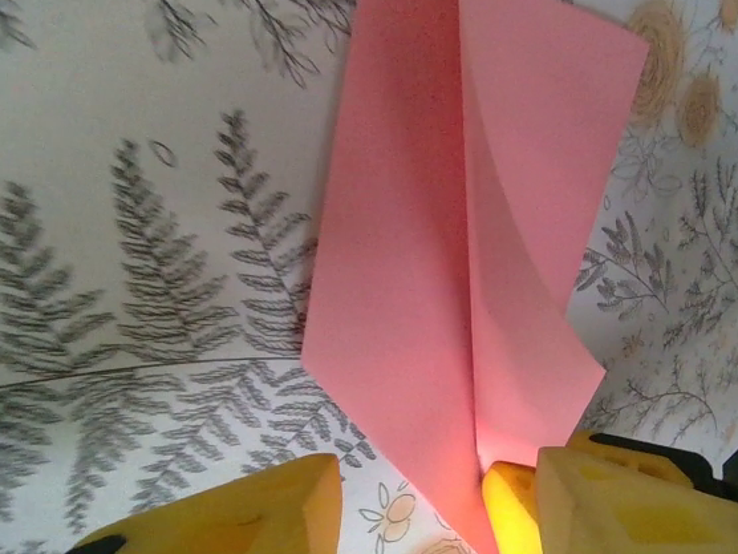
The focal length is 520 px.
Does the part of the floral cloth near [169, 92] fall inside the left half of the frame? yes
If someone blew on the floral cloth near [169, 92] from the side facing away from the middle of the photo, which way would it drift in the image, right or left? right
